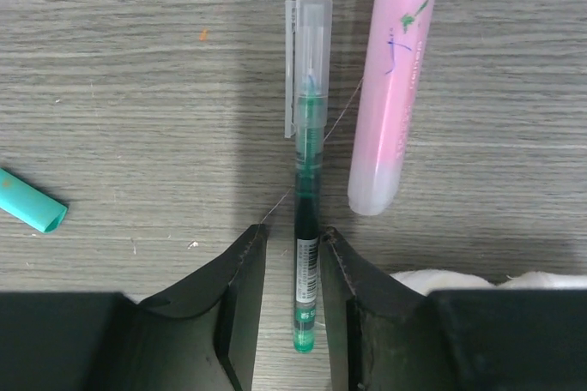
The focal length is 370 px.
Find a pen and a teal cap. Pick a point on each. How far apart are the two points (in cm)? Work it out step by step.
Pen: pixel (308, 11), depth ≈ 11.2 cm
Teal cap: pixel (0, 187), depth ≈ 13.9 cm
Offset across the image ≈ 12.7 cm
Depth offset = 13.9 - 11.2 = 2.7 cm
Total distance = √(offset across the image² + depth offset²) = √(12.7² + 2.7²) = 13.0 cm
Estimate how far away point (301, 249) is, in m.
0.143
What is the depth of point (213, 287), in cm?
8.4
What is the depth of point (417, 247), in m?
0.151
